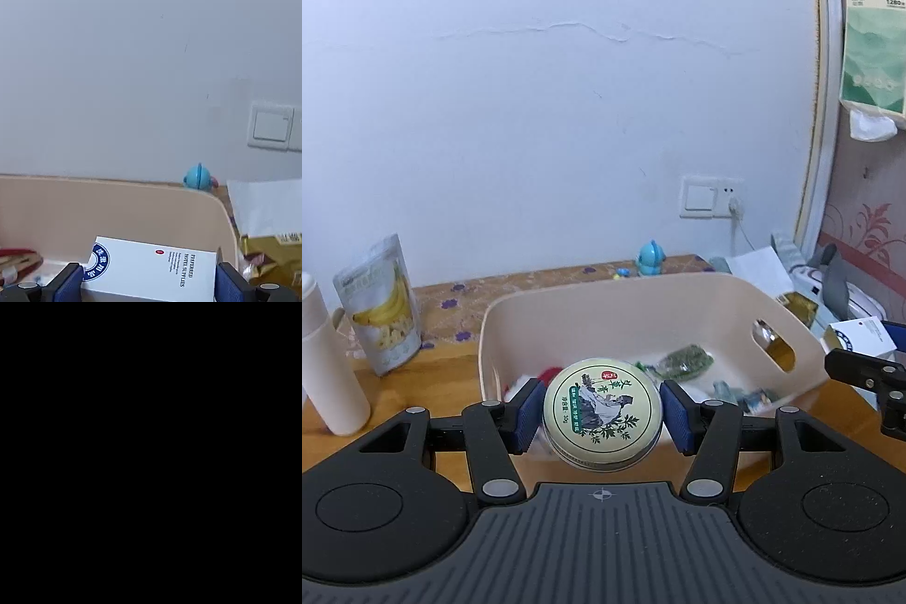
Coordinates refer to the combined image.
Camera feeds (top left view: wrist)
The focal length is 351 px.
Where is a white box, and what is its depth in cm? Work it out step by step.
Location: (151, 278)
Edges: (84, 271), (214, 289)
Span in the image = sqrt((214 - 84)**2 + (289 - 271)**2) = 131 px
True span ~ 5.0 cm
Depth = focal length * true span / span in the image = 351 * 5.0 / 131 = 13.4 cm
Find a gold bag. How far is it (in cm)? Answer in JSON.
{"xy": [289, 250], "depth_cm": 36.4}
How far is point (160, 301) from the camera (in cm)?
12.2
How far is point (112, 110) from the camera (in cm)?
64.5
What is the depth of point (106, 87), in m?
0.628
